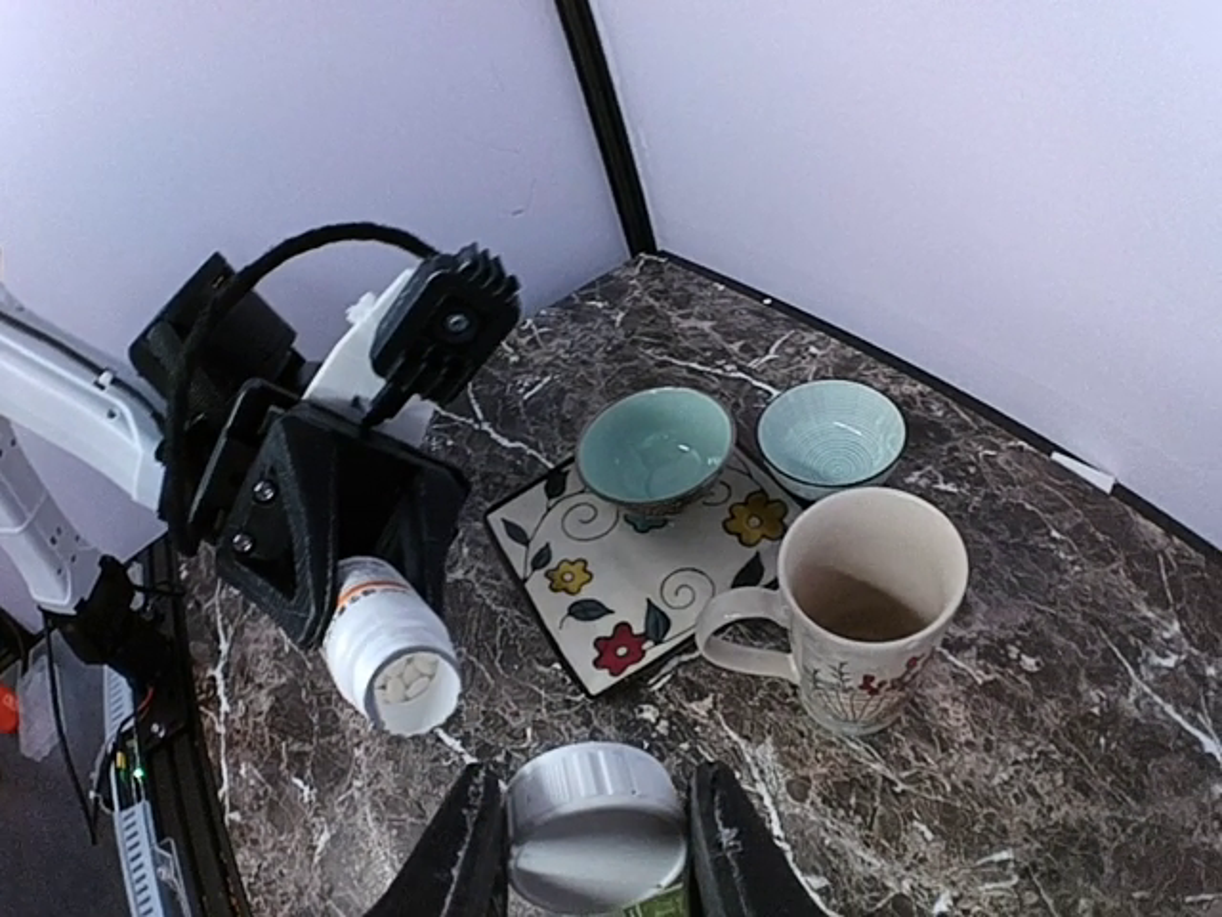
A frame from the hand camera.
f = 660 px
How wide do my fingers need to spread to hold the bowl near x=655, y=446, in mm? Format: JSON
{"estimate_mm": 119}
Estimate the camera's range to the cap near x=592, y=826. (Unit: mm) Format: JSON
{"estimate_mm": 84}
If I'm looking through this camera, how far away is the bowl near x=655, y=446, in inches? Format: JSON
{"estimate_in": 20.3}
